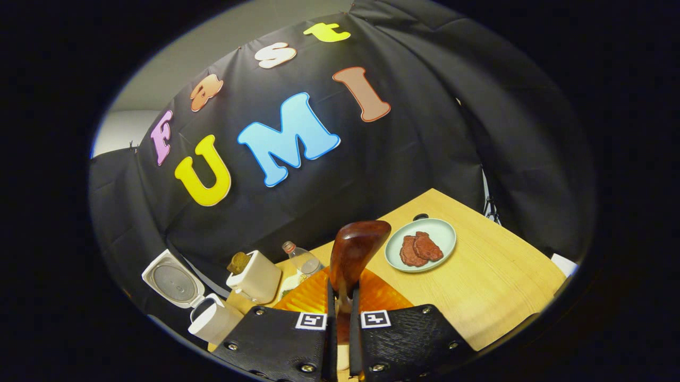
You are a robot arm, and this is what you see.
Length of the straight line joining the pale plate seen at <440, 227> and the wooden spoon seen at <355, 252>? Approximately 451 millimetres.
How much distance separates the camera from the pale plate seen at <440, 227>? Approximately 424 millimetres.
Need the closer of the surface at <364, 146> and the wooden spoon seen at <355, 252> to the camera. The wooden spoon seen at <355, 252>.
